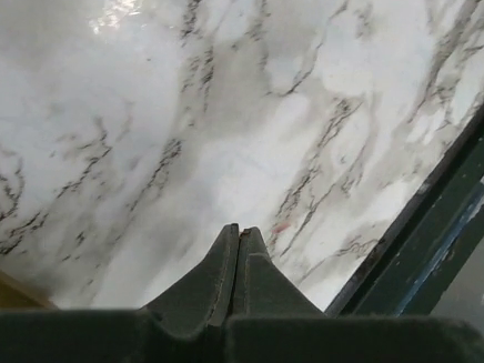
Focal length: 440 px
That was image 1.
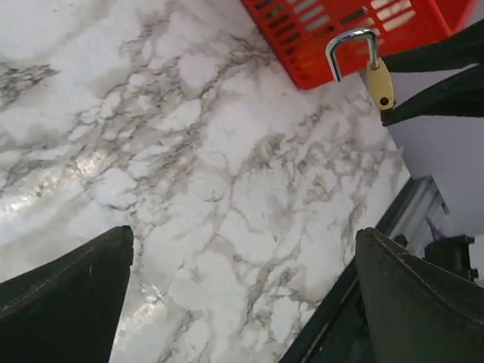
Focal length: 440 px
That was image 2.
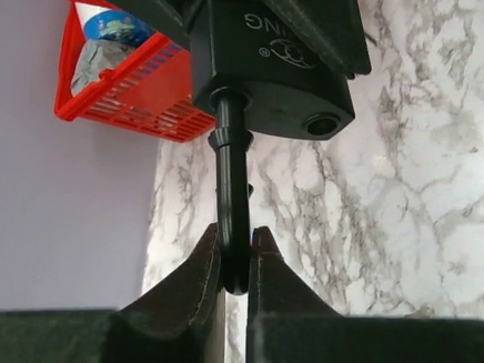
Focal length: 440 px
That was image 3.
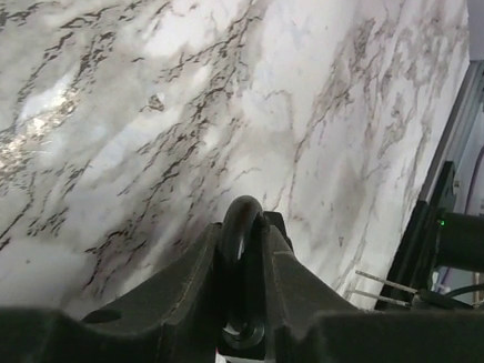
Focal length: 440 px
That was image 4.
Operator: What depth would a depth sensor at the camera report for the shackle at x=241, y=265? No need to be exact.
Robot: It's roughly 121 mm from the lens.
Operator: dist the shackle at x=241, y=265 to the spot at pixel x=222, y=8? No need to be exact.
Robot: Somewhere around 106 mm.
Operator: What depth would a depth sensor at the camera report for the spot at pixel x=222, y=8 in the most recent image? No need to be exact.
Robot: Roughly 172 mm.
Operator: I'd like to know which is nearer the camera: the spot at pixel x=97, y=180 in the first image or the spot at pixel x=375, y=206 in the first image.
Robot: It looks like the spot at pixel x=97, y=180 in the first image is nearer.
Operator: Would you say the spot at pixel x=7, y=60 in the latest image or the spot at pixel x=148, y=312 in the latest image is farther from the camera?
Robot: The farther one is the spot at pixel x=7, y=60 in the latest image.
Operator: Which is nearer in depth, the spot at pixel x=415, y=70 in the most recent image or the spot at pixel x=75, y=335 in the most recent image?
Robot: The spot at pixel x=75, y=335 in the most recent image.
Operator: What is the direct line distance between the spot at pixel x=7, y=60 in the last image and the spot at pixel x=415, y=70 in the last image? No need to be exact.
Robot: ~357 mm
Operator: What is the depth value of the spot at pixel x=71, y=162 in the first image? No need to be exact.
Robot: It's roughly 142 mm from the lens.
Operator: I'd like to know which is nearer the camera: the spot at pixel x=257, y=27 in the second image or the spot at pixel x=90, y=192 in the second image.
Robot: The spot at pixel x=90, y=192 in the second image, by the look of it.
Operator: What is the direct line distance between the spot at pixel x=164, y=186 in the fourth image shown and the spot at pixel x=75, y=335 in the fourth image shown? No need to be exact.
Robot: Straight line: 119 mm.
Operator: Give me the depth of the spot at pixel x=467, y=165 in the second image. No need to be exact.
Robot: I'd say 830 mm.
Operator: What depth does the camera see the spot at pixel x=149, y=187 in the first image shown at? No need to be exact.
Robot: The camera is 164 mm from the spot at pixel x=149, y=187 in the first image shown.
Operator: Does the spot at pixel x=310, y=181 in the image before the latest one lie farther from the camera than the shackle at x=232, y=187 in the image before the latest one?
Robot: Yep.
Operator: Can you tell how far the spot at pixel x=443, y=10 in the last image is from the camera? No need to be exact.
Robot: The camera is 442 mm from the spot at pixel x=443, y=10 in the last image.
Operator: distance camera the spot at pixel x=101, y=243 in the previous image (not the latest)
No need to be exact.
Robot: Around 783 mm.
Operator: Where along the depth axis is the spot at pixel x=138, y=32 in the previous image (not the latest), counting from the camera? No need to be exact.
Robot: Around 714 mm.
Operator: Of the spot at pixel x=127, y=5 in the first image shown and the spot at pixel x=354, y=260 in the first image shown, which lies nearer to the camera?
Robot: The spot at pixel x=127, y=5 in the first image shown, by the look of it.
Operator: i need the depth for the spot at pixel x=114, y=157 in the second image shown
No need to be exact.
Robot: The camera is 422 mm from the spot at pixel x=114, y=157 in the second image shown.
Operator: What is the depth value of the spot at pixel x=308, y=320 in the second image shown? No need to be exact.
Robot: Approximately 534 mm.
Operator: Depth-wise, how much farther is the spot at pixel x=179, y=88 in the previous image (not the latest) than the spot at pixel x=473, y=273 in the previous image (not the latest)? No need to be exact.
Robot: 231 mm farther.
